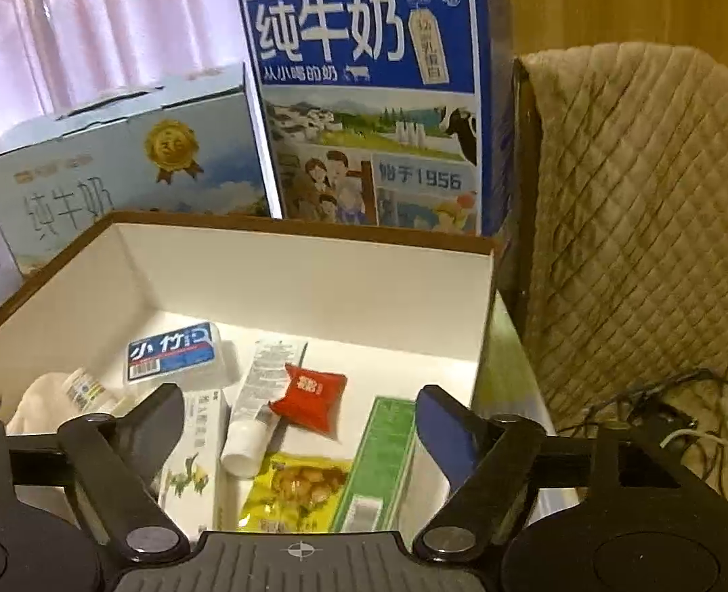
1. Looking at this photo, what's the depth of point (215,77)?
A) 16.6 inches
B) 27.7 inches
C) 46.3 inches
A) 16.6 inches
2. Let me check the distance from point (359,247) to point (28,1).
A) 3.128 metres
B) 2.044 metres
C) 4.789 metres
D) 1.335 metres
D) 1.335 metres
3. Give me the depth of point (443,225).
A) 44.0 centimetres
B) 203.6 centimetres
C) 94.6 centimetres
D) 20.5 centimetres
A) 44.0 centimetres
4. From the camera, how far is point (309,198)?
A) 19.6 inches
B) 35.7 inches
A) 19.6 inches
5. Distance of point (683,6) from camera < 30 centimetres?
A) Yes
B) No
B) No
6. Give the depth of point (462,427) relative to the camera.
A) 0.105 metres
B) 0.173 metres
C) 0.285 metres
A) 0.105 metres
